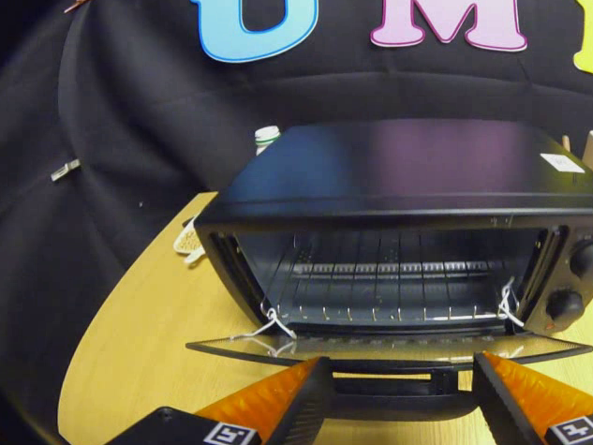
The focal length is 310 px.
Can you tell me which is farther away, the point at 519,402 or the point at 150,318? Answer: The point at 150,318 is farther.
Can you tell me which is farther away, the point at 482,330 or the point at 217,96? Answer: The point at 217,96 is farther.
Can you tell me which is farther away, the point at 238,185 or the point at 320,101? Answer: The point at 320,101 is farther.
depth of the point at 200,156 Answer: Depth: 73.3 cm.
